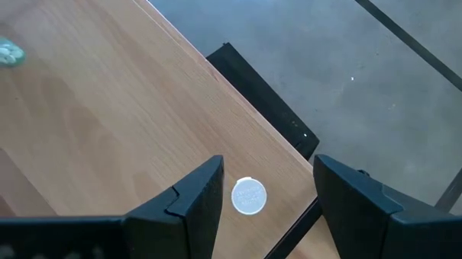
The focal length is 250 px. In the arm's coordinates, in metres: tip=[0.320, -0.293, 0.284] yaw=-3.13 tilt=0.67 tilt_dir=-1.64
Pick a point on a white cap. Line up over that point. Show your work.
White cap: pixel (248, 194)
Spot straight below the gripper: (255, 180)
Offset right in the picture ≈ -0.006 m
Offset up in the picture ≈ -0.010 m
Picture right, in the arm's axes = (cos(yaw), sin(yaw)) = (cos(-3.13), sin(-3.13)) = (-1.000, -0.012)
Picture up, in the arm's axes = (-sin(yaw), cos(yaw)) = (0.012, -1.000)
Move = offset right × picture right + offset up × picture up = -0.006 × (-1.000, -0.012) + (-0.010) × (0.012, -1.000) = (0.006, 0.010) m
Target = tip + move = (0.320, -0.293) + (0.006, 0.010) = (0.326, -0.283) m
Length of the move = √(0.006² + 0.010²) = 0.012 m
Lined up before moving (within 0.02 m)? 0.012 < 0.02, so yes
